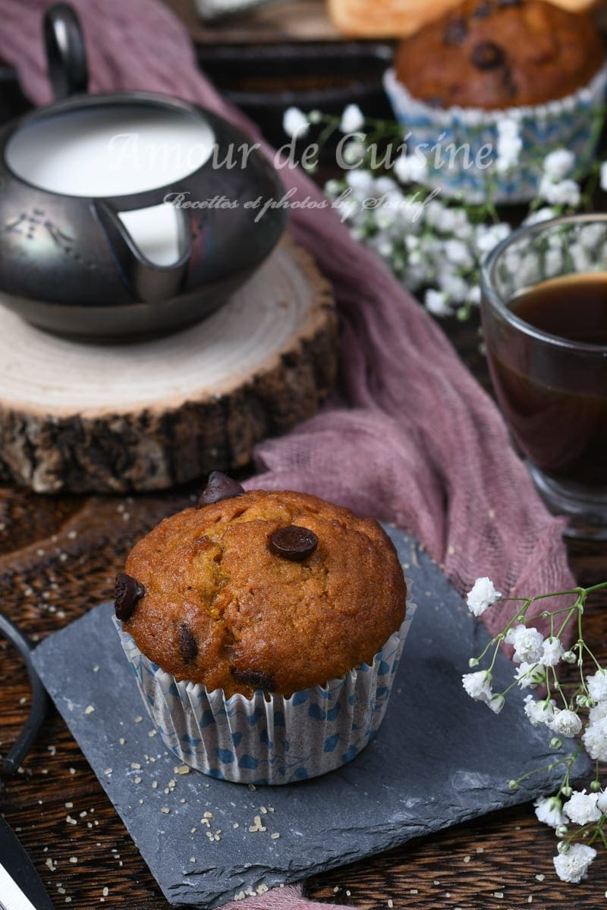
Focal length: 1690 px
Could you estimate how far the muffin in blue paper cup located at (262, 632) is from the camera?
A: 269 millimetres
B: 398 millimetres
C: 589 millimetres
B
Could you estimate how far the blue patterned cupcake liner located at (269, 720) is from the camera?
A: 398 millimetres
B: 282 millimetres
A
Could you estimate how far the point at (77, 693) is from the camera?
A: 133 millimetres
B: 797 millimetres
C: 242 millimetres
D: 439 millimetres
D
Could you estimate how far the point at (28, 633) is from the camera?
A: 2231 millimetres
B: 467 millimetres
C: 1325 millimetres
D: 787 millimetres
B
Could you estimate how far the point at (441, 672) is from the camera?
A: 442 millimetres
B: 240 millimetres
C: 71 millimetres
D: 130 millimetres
A
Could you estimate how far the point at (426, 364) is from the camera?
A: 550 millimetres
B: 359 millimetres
A
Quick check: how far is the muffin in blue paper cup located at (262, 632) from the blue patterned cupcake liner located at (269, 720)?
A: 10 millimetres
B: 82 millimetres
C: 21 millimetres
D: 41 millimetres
C
